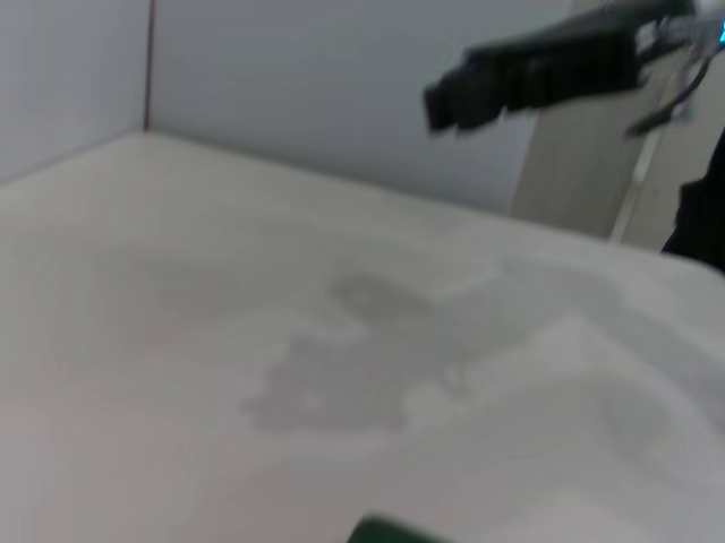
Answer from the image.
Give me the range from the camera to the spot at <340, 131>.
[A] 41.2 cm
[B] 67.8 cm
B
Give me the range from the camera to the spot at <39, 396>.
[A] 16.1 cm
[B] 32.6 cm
B
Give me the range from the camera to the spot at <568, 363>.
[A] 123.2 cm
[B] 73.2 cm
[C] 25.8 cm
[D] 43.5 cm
D
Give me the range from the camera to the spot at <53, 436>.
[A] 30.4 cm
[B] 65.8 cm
A
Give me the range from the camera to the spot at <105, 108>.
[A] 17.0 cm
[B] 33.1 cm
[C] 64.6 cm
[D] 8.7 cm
C
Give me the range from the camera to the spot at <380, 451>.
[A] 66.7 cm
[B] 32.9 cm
B
